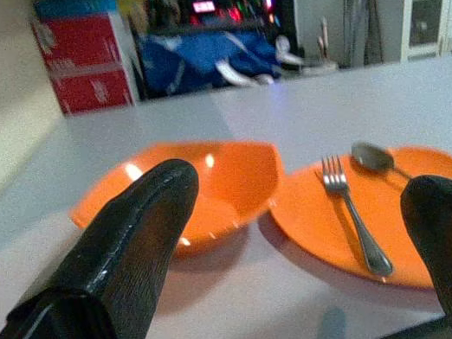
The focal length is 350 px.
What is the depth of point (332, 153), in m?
0.45
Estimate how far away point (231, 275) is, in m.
0.28
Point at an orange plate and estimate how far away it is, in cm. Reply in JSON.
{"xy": [313, 217], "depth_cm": 33.1}
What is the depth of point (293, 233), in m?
0.31
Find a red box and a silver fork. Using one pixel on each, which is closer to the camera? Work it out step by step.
Red box: pixel (97, 91), depth ≈ 78.9 cm
Silver fork: pixel (377, 264), depth ≈ 26.1 cm
Comparison: 26.1 < 78.9
Closer: silver fork
